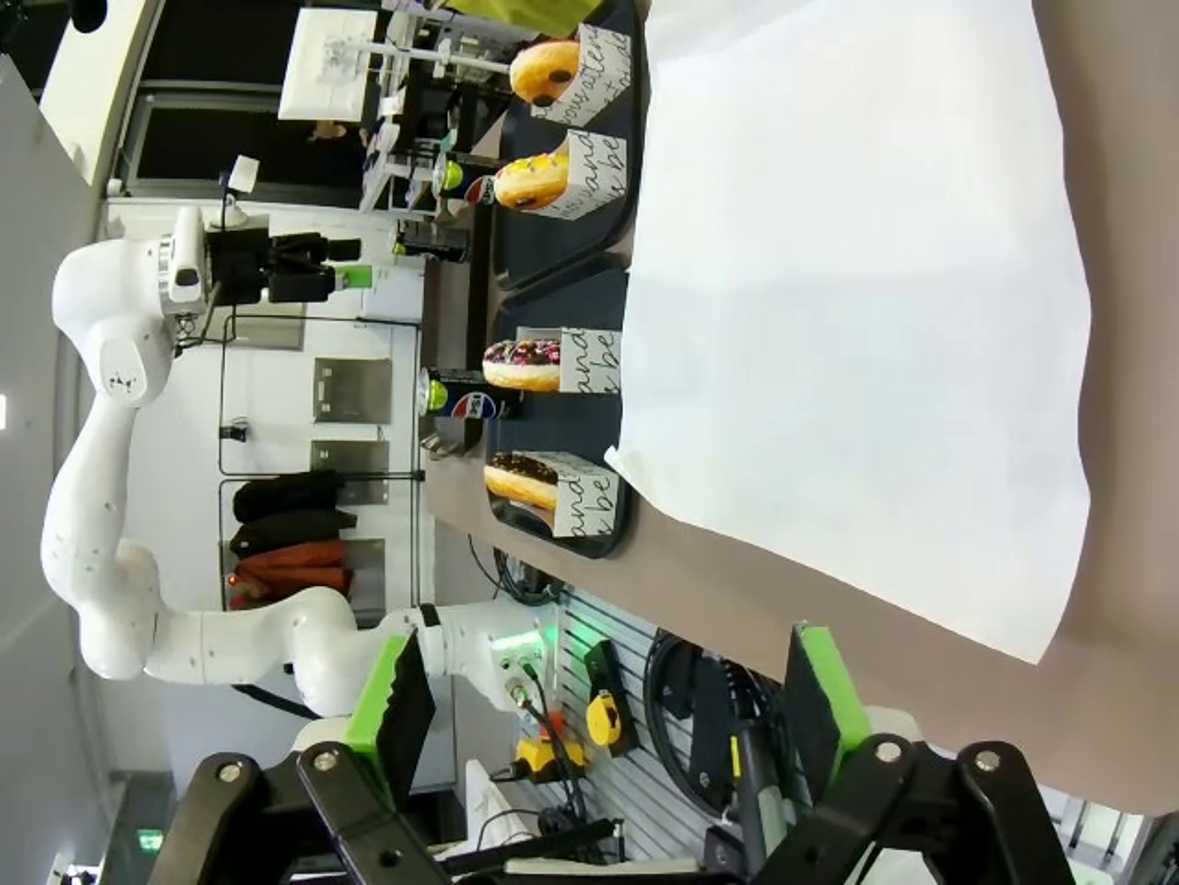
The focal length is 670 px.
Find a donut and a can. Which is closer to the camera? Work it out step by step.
Donut: pixel (513, 364), depth ≈ 56.2 cm
Can: pixel (448, 391), depth ≈ 70.7 cm
Depths: 56.2 < 70.7
Closer to the camera: donut
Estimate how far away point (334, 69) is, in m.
2.463
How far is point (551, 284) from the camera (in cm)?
68.0
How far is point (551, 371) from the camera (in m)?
0.541
